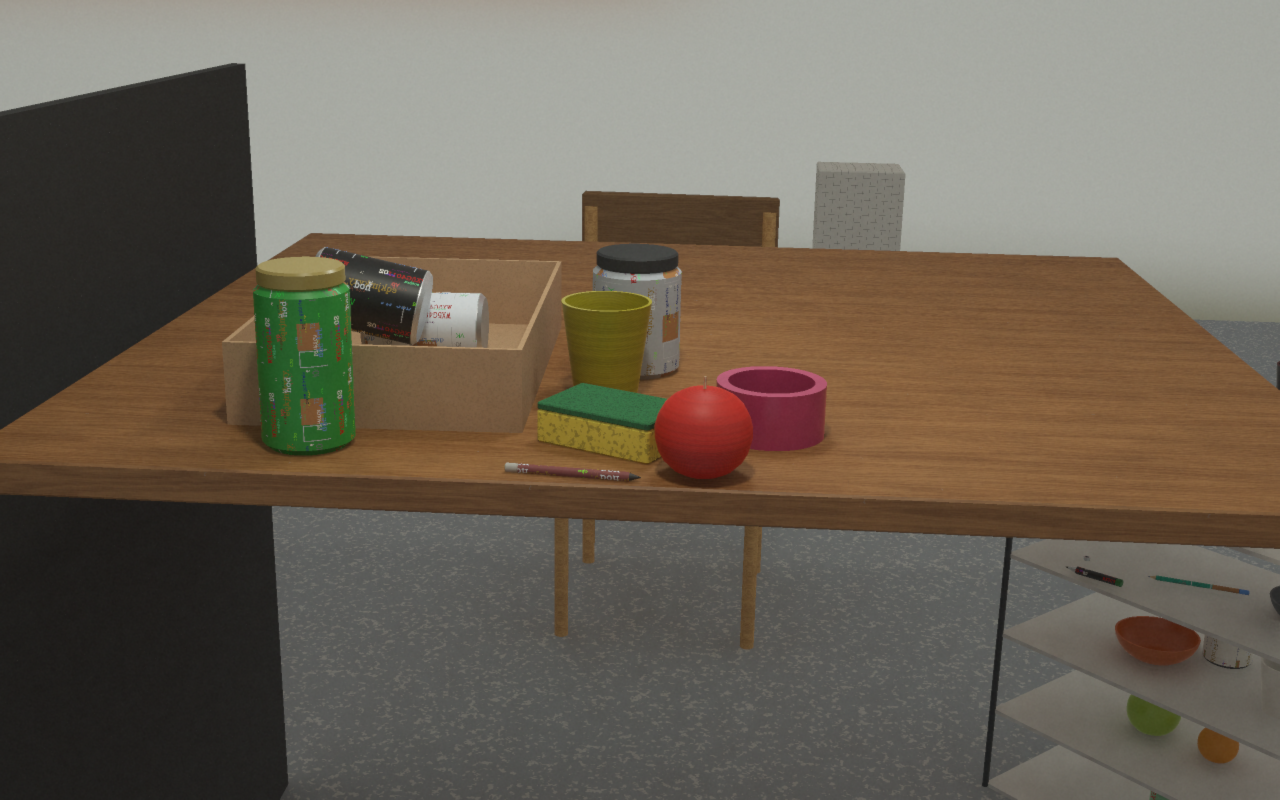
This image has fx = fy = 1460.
| depth order the pen located at column 570, row 472 vs the can located at column 385, row 296 - farther | The can |
| straight-line distance the can located at column 385, row 296 to the pen located at column 570, row 472 | 1 foot |
| depth of the jar located at column 304, row 355 | 4 feet |
| the surface at column 354, row 316 depth | 5 feet |
| the surface at column 366, row 340 vs the surface at column 811, row 425 nearer | The surface at column 811, row 425 |
| d(the jar located at column 304, row 355, the surface at column 670, row 446) | 1 foot |
